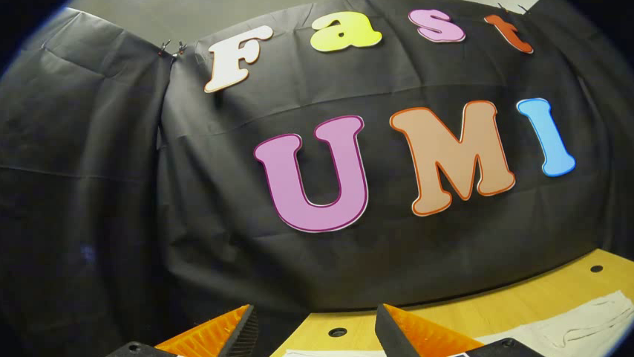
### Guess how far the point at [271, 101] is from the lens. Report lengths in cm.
73.3 cm.

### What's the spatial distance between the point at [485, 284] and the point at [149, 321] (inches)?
I'd say 42.2 in.

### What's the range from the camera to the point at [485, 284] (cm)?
50.2 cm or so.

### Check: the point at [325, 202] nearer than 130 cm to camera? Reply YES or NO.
YES

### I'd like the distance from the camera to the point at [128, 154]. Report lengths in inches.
About 26.1 in from the camera.

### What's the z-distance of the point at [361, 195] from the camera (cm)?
Depth: 58.6 cm.

